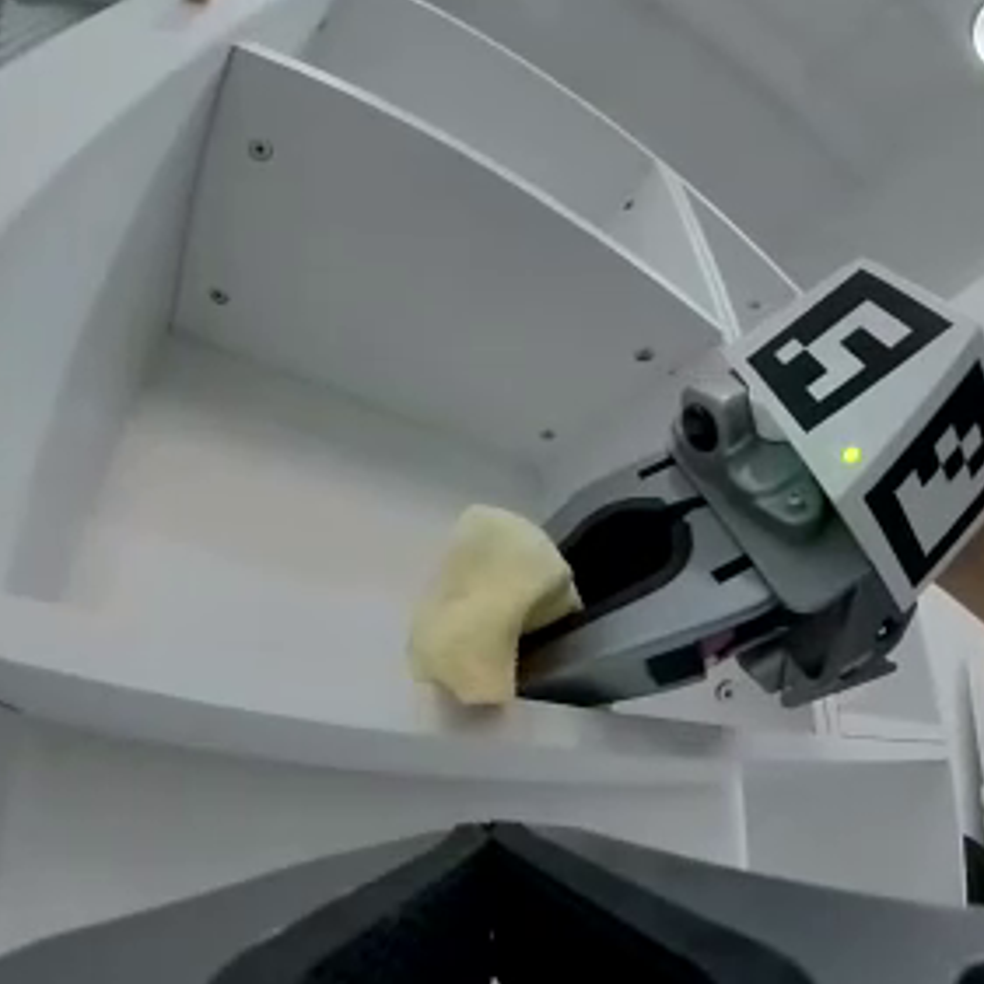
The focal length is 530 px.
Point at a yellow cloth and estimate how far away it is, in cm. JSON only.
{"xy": [506, 579], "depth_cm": 15.9}
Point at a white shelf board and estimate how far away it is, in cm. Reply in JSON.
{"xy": [379, 264], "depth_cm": 33.6}
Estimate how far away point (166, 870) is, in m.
0.286
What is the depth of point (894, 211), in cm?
283.8
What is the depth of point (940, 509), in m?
0.121
